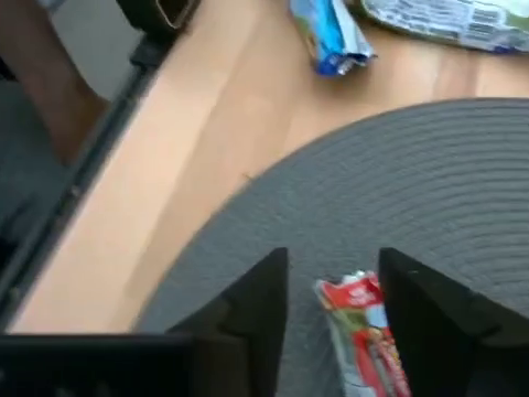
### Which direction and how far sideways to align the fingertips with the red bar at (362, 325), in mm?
Right: 14 millimeters.

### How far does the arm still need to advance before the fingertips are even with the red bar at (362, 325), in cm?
1.9 centimeters.

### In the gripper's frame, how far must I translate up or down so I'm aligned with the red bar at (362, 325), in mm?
Down: 41 millimeters.

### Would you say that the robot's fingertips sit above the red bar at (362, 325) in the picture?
Yes.

